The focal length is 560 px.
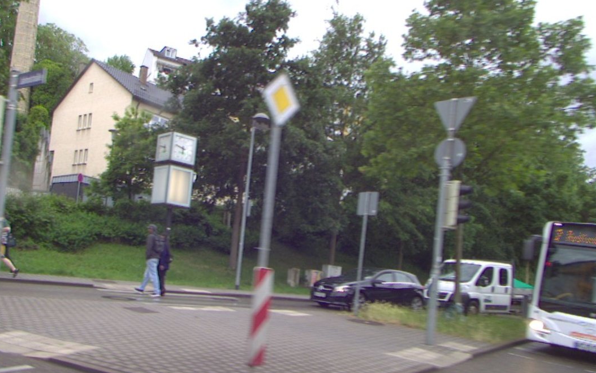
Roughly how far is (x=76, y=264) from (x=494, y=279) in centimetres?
1574

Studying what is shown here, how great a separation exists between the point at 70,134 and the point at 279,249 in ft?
73.8

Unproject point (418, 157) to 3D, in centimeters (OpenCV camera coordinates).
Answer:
(305, -69, 1493)

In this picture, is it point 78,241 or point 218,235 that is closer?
point 78,241

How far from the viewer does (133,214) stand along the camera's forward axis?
26.8 m

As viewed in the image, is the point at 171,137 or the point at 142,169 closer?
the point at 171,137

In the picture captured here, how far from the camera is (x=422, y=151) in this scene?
14.8m

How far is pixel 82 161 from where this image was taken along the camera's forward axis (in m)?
43.7

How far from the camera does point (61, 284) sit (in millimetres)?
14742

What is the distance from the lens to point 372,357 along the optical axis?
881 centimetres

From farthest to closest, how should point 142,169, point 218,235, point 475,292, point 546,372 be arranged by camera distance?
1. point 218,235
2. point 142,169
3. point 475,292
4. point 546,372

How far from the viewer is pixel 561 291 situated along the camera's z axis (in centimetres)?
1489

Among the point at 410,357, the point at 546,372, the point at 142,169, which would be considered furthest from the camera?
the point at 142,169

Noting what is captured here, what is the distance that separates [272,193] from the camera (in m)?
28.4

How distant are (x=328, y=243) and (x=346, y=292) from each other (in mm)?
21651

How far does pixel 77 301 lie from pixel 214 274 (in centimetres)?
1244

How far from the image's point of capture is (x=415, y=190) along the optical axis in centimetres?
3434

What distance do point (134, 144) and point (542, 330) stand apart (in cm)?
1871

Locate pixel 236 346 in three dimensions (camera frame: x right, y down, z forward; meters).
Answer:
(-0.92, 2.30, 8.12)

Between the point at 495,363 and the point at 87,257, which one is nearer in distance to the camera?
the point at 495,363

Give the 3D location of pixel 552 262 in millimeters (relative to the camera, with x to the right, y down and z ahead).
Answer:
(6237, 1856, 14407)

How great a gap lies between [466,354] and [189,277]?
14444 mm

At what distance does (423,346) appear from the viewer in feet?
35.5
